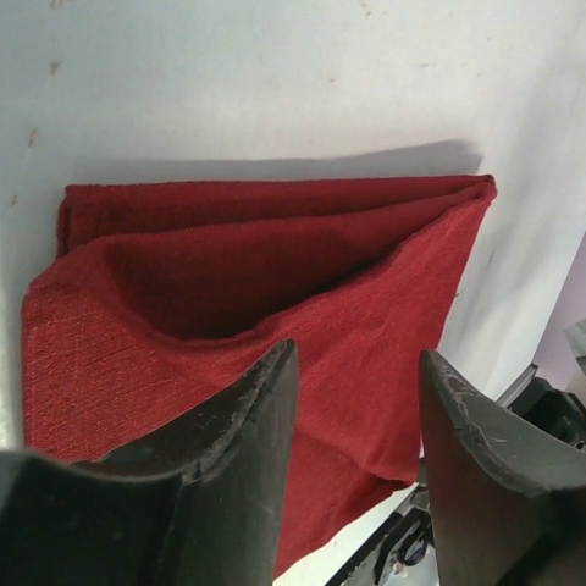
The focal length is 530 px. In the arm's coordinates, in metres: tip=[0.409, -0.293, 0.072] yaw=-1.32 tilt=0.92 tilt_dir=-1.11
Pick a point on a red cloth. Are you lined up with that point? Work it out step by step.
Red cloth: at (203, 269)
Spot straight below the gripper: (239, 290)
Offset right in the image ≈ -0.012 m
Offset up in the image ≈ 0.015 m
Image right, in the arm's axes = (cos(yaw), sin(yaw)) = (cos(-1.32), sin(-1.32)) = (0.248, -0.969)
Image up, in the arm's axes = (-sin(yaw), cos(yaw)) = (0.969, 0.248)
Move = offset right * image right + offset up * image up = -0.012 * (0.248, -0.969) + 0.015 * (0.969, 0.248) = (0.012, 0.015) m
Target = tip + move = (0.409, -0.293) + (0.012, 0.015) = (0.421, -0.278) m
Distance to move = sqrt(0.012^2 + 0.015^2) = 0.019 m
Lined up (within 0.02 m)? 0.019 < 0.02, so yes
